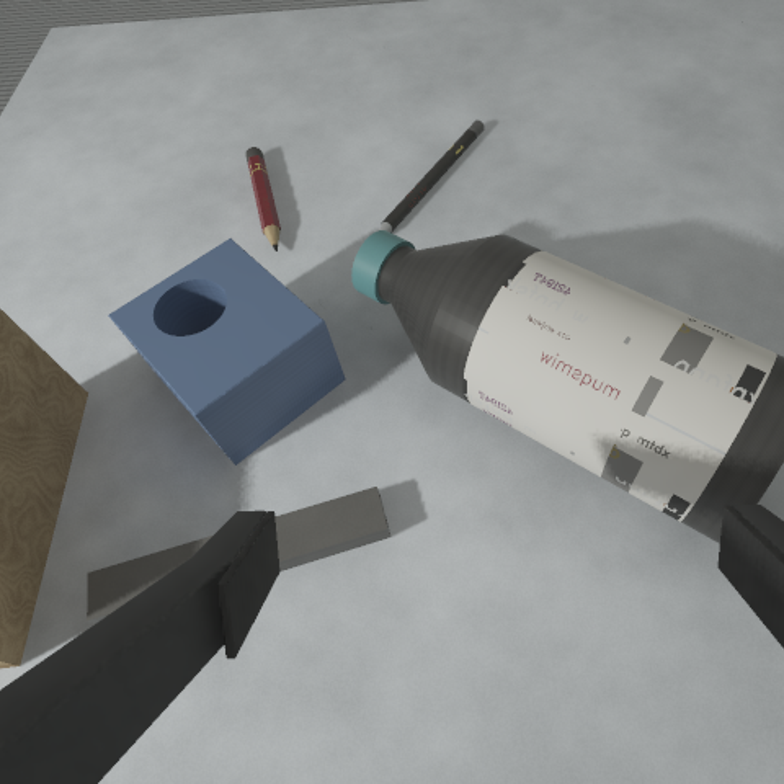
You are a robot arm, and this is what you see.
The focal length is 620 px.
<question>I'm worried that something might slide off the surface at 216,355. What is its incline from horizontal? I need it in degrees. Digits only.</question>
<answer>0</answer>
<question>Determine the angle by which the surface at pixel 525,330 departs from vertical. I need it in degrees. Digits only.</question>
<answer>60</answer>
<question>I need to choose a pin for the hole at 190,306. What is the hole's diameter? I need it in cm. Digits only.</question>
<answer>3.1</answer>
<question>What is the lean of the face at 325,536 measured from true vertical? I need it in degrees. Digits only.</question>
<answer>89</answer>
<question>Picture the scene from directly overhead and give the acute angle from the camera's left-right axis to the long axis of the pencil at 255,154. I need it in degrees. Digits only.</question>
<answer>75</answer>
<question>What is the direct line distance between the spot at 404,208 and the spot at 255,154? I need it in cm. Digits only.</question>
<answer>10.2</answer>
